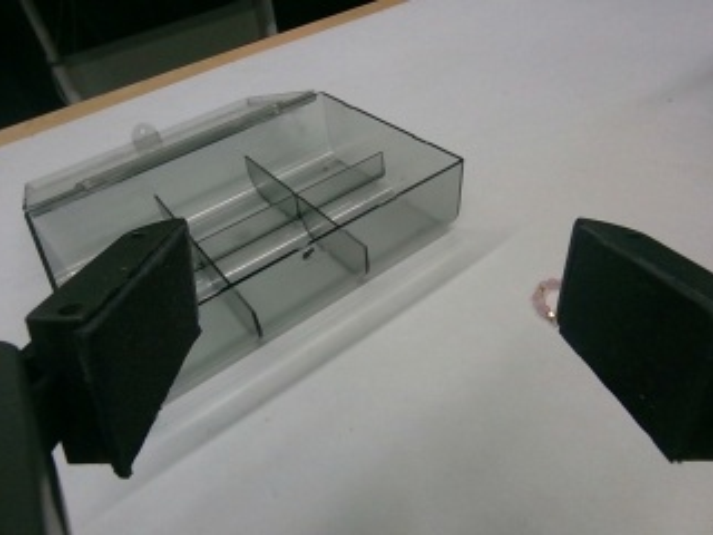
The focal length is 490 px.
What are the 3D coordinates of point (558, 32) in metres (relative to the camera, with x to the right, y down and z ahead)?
(0.195, -0.228, 0.471)

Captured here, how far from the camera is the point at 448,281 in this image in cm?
23.7

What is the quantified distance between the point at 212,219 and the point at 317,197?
68 mm

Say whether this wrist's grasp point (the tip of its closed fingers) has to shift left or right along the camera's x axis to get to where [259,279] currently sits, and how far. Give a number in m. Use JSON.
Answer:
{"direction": "left", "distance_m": 0.040}

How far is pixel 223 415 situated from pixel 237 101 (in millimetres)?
307

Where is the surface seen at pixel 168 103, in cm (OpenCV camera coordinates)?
(-17.2, -15.0, 43.6)

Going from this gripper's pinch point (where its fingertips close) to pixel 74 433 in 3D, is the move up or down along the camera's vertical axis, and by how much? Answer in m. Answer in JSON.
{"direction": "down", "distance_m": 0.029}

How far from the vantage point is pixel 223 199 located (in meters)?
0.303

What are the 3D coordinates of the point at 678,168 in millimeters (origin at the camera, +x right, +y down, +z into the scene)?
(189, -58, 287)

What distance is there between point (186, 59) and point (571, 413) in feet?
6.125

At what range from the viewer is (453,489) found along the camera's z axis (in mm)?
164

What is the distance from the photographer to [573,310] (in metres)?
0.100

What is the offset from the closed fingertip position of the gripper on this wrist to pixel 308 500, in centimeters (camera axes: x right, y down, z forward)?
(-1.9, 8.5, 5.9)

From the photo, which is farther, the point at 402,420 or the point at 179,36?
the point at 179,36

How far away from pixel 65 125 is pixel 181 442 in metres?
0.359

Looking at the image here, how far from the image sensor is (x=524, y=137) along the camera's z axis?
33.2 centimetres

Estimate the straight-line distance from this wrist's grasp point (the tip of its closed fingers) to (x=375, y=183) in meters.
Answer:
0.187

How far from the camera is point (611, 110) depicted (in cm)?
34.6

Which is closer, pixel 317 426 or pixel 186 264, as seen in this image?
pixel 186 264

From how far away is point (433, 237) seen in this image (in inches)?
10.34

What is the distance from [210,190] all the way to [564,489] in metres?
0.243

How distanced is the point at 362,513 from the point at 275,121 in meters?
0.226

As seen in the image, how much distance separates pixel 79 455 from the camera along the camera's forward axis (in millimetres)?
72

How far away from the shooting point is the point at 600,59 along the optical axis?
41.5cm

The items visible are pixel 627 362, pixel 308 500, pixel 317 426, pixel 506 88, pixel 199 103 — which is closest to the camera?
pixel 627 362

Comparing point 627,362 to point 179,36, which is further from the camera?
point 179,36

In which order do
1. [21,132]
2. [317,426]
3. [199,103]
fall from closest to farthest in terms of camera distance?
[317,426] < [199,103] < [21,132]
